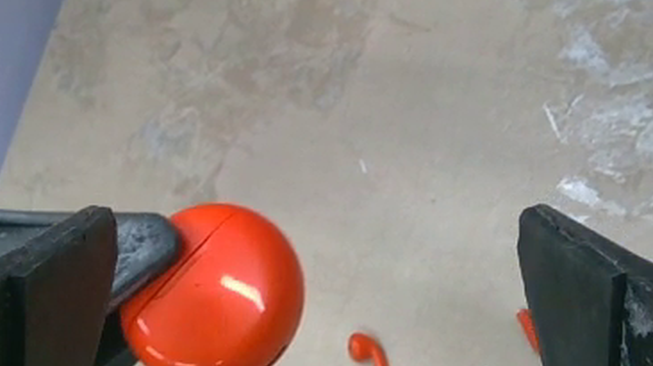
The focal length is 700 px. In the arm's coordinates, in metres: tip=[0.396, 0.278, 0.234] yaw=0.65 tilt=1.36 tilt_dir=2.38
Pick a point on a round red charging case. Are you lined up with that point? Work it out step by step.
Round red charging case: pixel (209, 325)
Spot straight below the gripper: (619, 337)
Offset right in the image ≈ -0.044 m
Offset up in the image ≈ -0.016 m
Image right, in the arm's axes = (cos(yaw), sin(yaw)) = (cos(0.65), sin(0.65)) = (0.796, 0.605)
Image up, in the arm's axes = (-sin(yaw), cos(yaw)) = (-0.605, 0.796)
Move = offset right × image right + offset up × image up = -0.044 × (0.796, 0.605) + (-0.016) × (-0.605, 0.796) = (-0.025, -0.039) m
Goal = tip + move = (0.396, 0.278) + (-0.025, -0.039) = (0.371, 0.239) m
Distance to move = √((-0.025)² + (-0.039)²) = 0.046 m
Lined up (within 0.02 m)? 0.046 ≥ 0.02, so no
